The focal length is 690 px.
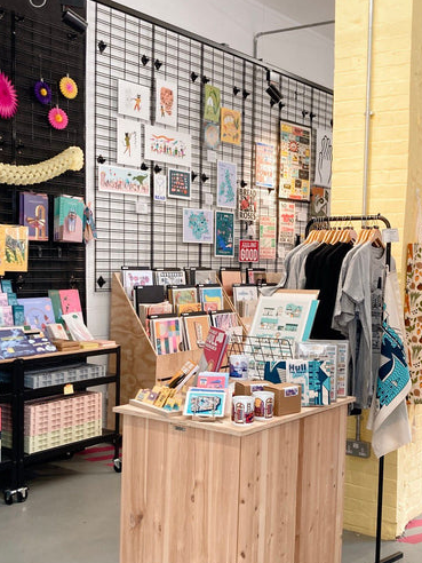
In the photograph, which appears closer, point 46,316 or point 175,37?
point 46,316

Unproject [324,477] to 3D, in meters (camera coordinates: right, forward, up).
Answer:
(0.54, 3.25, -0.94)

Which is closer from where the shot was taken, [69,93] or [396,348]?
[396,348]

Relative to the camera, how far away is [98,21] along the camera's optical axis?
6.23 m

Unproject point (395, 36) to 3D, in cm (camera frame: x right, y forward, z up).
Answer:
(114, 430, 151)

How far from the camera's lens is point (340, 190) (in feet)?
15.0

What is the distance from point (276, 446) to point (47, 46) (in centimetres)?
422

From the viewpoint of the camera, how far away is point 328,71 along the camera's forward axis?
966 cm

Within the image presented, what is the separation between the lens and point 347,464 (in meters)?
4.43

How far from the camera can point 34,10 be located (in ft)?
18.6

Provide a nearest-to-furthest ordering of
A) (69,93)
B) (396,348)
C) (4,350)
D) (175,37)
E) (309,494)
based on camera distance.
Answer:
(309,494)
(396,348)
(4,350)
(69,93)
(175,37)

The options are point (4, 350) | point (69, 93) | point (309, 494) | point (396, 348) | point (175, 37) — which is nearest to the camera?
point (309, 494)

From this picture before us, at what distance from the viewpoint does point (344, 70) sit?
14.8 feet

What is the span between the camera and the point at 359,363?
12.5 ft

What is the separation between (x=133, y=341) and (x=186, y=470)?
10.9 ft

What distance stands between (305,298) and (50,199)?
295 centimetres

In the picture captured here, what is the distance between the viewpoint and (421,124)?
444 cm

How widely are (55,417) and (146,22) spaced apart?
3794mm

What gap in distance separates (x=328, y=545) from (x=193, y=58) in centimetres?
533

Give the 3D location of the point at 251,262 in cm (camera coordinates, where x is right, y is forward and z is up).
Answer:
(47, 801, 21)

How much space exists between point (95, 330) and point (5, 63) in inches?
90.6

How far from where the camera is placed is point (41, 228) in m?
5.65
